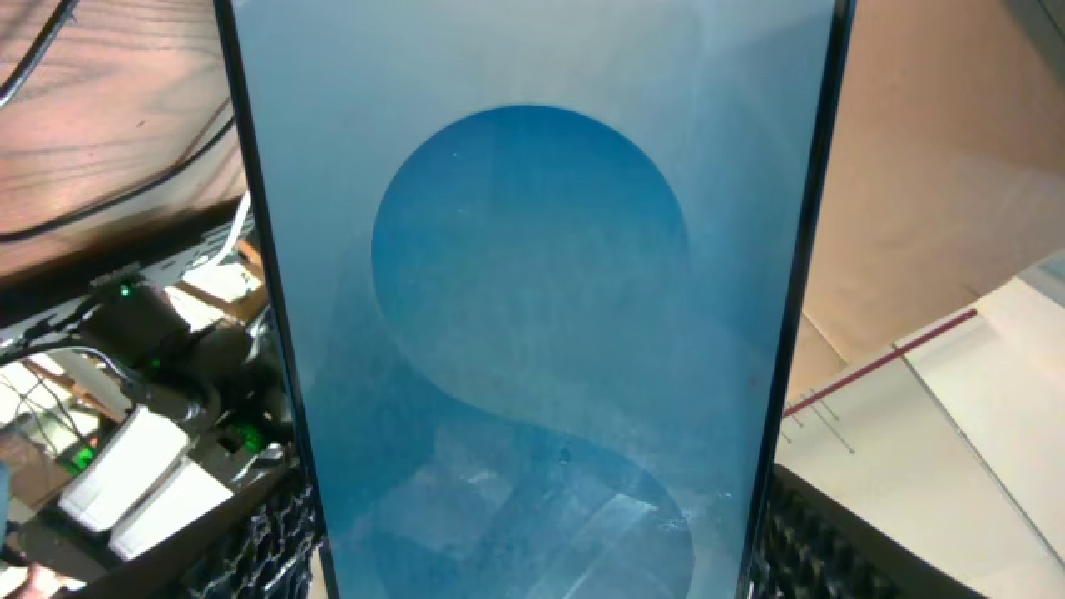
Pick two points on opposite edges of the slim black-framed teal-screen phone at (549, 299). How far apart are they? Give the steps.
Real size: about 7.6 cm
Opposite edges: (272, 299), (801, 299)
Size in the image = 801 - 272 = 529 px
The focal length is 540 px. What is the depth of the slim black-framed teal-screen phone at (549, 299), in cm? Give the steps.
Depth = focal length * real size / size in the image = 540 * 7.6 / 529 = 7.8 cm
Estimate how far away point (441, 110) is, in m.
0.071
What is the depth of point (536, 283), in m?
0.078
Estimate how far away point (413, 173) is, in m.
0.073
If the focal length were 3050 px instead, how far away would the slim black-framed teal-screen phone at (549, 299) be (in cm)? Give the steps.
Depth = focal length * real size / size in the image = 3050 * 7.6 / 529 = 43.8 cm
